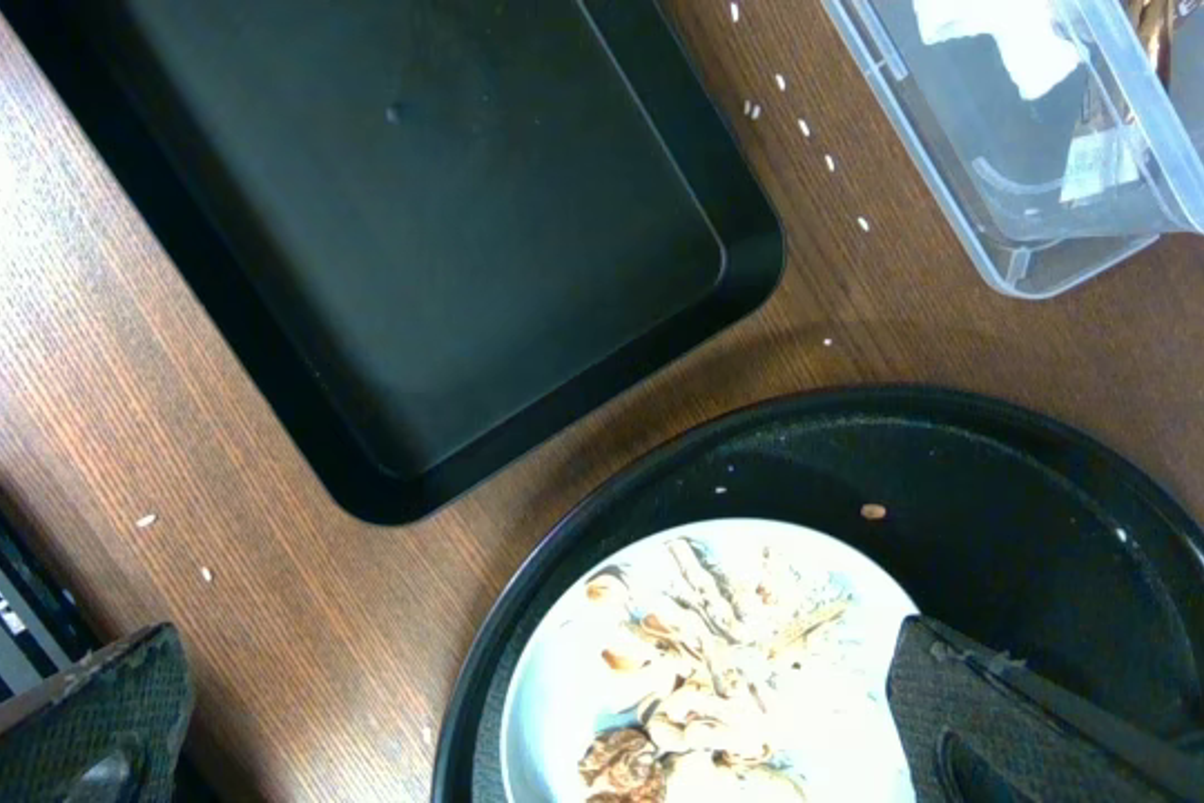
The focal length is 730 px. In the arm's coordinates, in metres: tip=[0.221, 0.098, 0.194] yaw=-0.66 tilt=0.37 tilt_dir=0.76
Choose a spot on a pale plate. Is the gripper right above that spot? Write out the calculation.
Pale plate: at (560, 701)
Spot straight below the gripper: (514, 446)
Offset right in the image ≈ 0.020 m
Offset up in the image ≈ -0.110 m
Image right, in the arm's axes = (cos(yaw), sin(yaw)) = (cos(-0.66), sin(-0.66)) = (0.790, -0.613)
Image up, in the arm's axes = (-sin(yaw), cos(yaw)) = (0.613, 0.790)
Move = offset right · image right + offset up · image up = 0.020 · (0.790, -0.613) + (-0.110) · (0.613, 0.790) = (-0.052, -0.099) m
New position = tip + move = (0.221, 0.098) + (-0.052, -0.099) = (0.169, -0.001) m
Distance to move = √((-0.052)² + (-0.099)²) = 0.112 m
Lined up (within 0.02 m)? 0.112 ≥ 0.02, so no
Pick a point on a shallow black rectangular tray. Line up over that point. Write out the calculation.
Shallow black rectangular tray: at (438, 179)
Spot straight below the gripper: (514, 446)
Offset right in the image ≈ -0.030 m
Offset up in the image ≈ 0.104 m
Image right, in the arm's axes = (cos(yaw), sin(yaw)) = (cos(-0.66), sin(-0.66)) = (0.790, -0.613)
Image up, in the arm's axes = (-sin(yaw), cos(yaw)) = (0.613, 0.790)
Move = offset right · image right + offset up · image up = -0.030 · (0.790, -0.613) + 0.104 · (0.613, 0.790) = (0.040, 0.101) m
New position = tip + move = (0.221, 0.098) + (0.040, 0.101) = (0.261, 0.199) m
Distance to move = √(0.040² + 0.101²) = 0.109 m
Lined up to begin with (within 0.02 m)? 0.109 ≥ 0.02, so no
